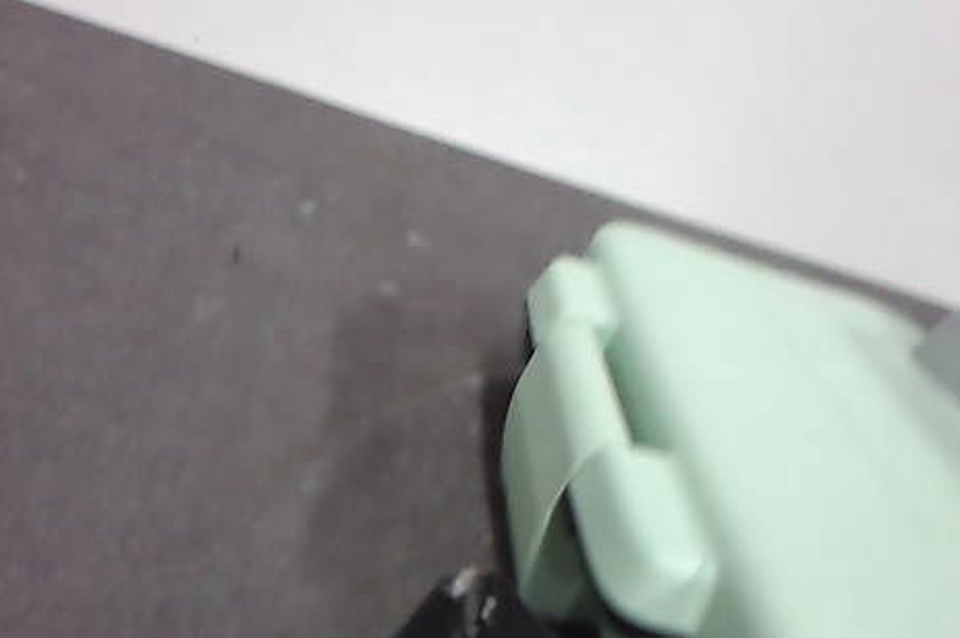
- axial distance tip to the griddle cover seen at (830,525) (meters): 0.120
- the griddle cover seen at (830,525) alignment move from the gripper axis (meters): right 0.096, down 0.055
